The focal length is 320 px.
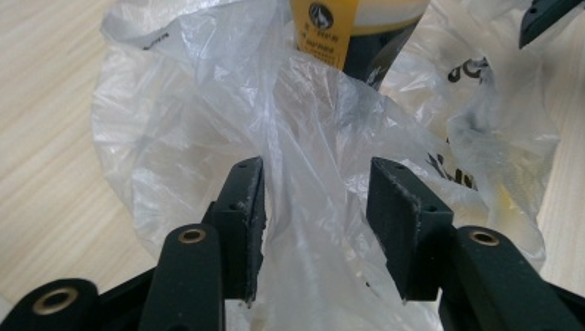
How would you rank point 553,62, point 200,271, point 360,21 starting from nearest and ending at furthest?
point 200,271 < point 360,21 < point 553,62

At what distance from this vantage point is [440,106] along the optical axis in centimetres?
23.1

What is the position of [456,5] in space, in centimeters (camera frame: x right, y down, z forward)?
(13.8, -13.5, 26.6)

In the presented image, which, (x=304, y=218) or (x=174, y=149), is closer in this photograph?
(x=304, y=218)

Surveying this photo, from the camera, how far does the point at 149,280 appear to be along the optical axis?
0.065m

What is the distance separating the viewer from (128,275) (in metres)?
0.179

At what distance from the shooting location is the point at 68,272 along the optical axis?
17.8 cm

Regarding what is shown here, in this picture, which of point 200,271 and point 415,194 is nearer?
point 200,271

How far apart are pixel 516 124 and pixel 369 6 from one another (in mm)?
191

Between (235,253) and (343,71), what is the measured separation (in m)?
0.096

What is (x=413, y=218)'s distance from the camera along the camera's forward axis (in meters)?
0.074

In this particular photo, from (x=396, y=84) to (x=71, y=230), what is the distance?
0.235 metres

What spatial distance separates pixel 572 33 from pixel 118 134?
1.328 feet

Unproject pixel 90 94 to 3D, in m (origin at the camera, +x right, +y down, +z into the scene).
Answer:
(-0.152, -0.053, 0.237)

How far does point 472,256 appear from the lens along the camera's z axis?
6.2cm

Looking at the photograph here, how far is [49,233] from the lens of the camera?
0.616 feet

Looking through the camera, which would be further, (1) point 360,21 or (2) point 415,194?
(1) point 360,21

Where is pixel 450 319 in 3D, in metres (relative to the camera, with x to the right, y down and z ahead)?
(0.034, 0.033, 0.069)

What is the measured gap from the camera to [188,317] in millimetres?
48

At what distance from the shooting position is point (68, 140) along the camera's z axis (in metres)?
0.218

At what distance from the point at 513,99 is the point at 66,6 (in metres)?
0.389

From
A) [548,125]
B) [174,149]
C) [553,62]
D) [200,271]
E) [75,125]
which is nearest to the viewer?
[200,271]
